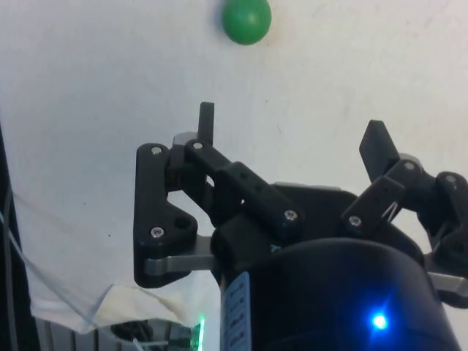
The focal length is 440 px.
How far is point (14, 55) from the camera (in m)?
0.43
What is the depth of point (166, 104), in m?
0.46
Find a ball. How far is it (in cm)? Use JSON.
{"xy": [247, 20], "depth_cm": 36.5}
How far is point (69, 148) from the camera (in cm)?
50.5
